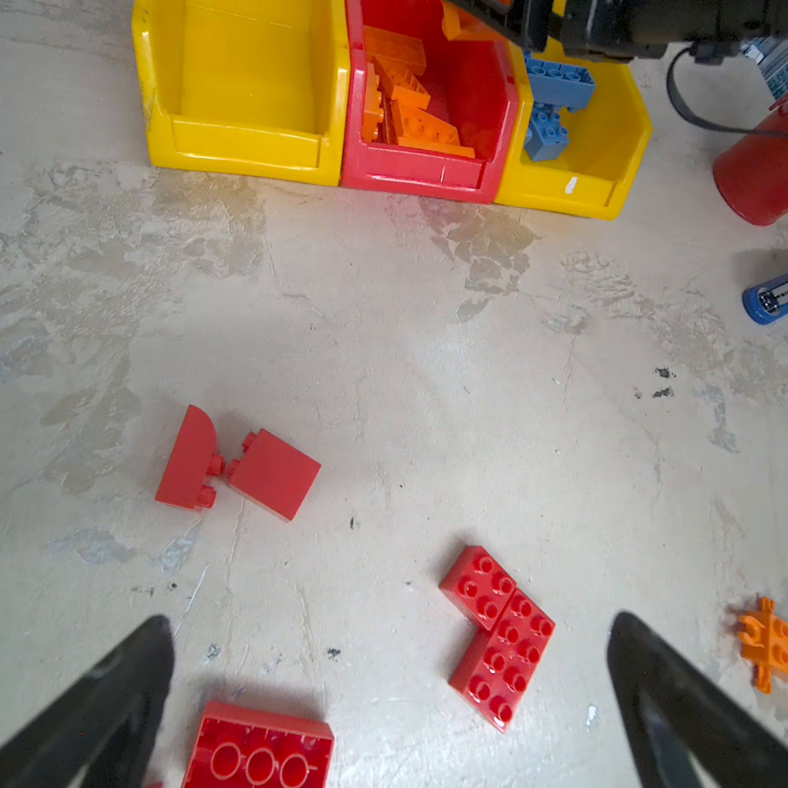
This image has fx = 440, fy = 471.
Query: I'd like the distance from the camera to the yellow bin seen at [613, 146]. (Unit: m)
Result: Around 0.372 m.
Query: how far left-right is the upside-down brick relative to the hand
(Unit: m)
Result: 0.059 m to the left, approximately.
Query: how much do we translate the arm in the plane perpendicular to the gripper's axis to target the yellow bin
(Unit: m)
Result: Adjust 0.195 m to the right and 0.086 m up.
Query: Would the hand remain short of the upside-down brick following a 0.07 m forward move along its axis?
Result: no
Query: What's the image-vertical offset of the upside-down brick from the gripper's line in the wrist camera? (Unit: m)
Result: Should be 0.148 m down.
